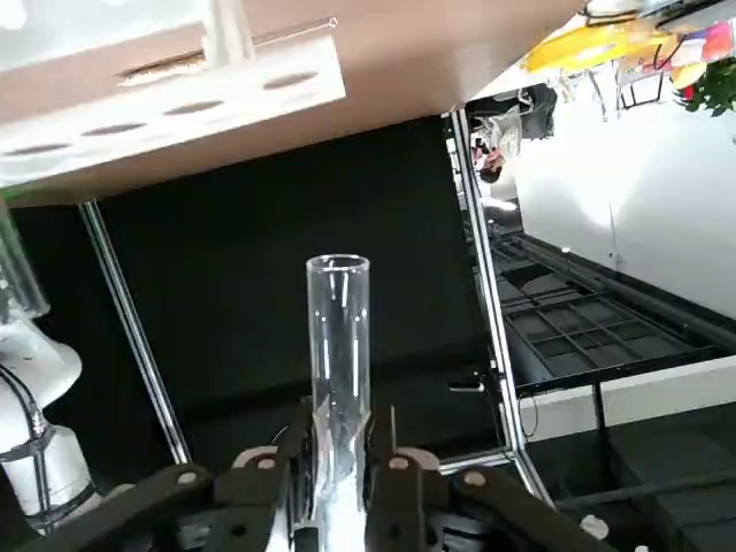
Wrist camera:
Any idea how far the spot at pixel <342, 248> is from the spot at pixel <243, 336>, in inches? 17.4
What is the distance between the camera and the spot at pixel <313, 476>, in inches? 5.4
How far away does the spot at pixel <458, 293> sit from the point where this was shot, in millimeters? 1437
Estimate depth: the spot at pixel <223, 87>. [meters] 0.132
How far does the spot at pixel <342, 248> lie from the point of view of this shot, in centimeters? 141.2
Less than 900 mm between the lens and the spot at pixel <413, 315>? No.
